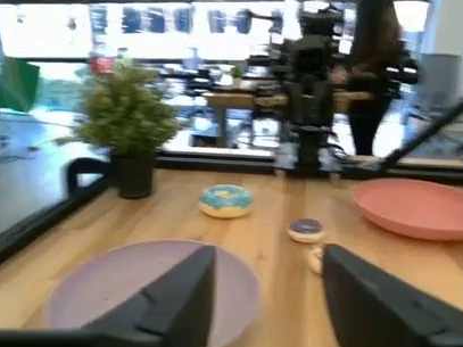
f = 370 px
- Which of the lavender plate or the small blue sprinkled donut at x=226, y=199 is the shorter distance from the camera?
- the lavender plate
- will need to grip the small blue sprinkled donut at x=226, y=199, how wide is it
- 80 millimeters
- The small blue sprinkled donut at x=226, y=199 to the lavender plate at x=107, y=280, how far?
- 226 millimeters
